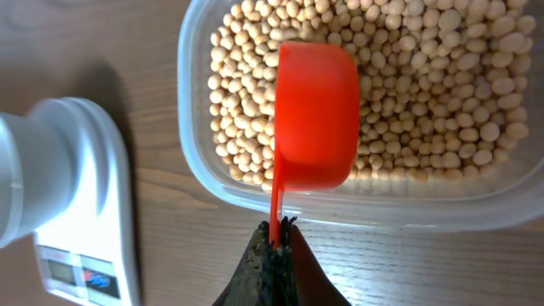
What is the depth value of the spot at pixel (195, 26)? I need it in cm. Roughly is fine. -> 14 cm
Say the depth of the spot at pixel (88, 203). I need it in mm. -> 251 mm
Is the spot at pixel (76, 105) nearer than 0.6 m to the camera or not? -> Yep
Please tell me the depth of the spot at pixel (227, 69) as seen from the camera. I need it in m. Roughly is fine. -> 0.15 m
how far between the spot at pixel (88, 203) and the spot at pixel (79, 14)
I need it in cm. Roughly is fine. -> 22 cm
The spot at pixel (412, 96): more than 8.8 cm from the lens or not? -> Yep
